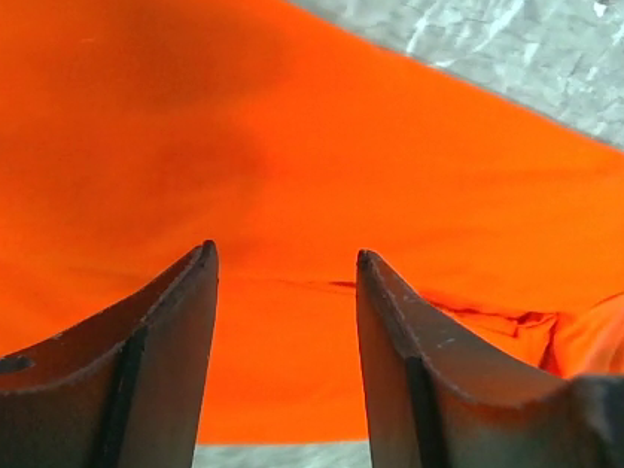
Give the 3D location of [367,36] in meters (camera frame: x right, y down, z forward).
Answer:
(0.022, -0.078, 0.225)

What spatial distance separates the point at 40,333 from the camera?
0.219 metres

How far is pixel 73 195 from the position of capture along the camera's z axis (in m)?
0.193

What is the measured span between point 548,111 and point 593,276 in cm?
12.5

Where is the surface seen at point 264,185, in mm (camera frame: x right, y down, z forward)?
(-19, -19, 230)

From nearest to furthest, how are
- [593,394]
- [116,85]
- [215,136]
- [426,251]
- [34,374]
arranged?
[593,394] → [34,374] → [116,85] → [215,136] → [426,251]

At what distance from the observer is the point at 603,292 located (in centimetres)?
37.8

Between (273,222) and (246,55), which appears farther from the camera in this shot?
(273,222)

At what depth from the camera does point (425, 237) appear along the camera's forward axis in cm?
29.4

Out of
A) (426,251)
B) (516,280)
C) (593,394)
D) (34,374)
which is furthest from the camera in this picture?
(516,280)

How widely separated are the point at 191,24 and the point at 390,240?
14.4 cm

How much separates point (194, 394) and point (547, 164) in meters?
0.254

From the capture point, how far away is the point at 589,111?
31.9 cm

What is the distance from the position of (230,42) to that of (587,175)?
238mm

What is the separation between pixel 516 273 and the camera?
345 mm

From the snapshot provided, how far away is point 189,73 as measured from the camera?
191 millimetres

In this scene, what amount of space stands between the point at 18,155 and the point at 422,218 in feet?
0.595

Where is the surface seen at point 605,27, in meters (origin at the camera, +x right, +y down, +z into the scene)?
(0.150, -0.105, 0.289)

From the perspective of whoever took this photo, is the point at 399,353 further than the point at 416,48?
No

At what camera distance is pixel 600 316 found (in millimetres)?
386

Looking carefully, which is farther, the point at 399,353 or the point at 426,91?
the point at 426,91

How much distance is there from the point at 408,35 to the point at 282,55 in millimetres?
62

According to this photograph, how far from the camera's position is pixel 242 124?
0.211 metres
